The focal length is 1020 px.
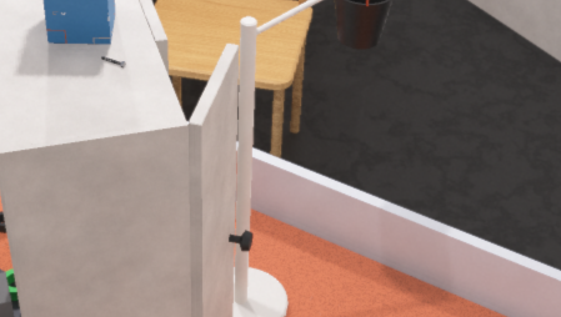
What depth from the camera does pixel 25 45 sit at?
1.134 metres

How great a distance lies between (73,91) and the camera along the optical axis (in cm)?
107.3

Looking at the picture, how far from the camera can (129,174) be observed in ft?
3.461

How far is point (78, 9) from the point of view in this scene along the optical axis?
1.113 m

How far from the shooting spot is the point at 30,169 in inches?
39.89

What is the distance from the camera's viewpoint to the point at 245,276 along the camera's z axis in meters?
1.538

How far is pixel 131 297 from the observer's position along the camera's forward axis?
1.170 metres
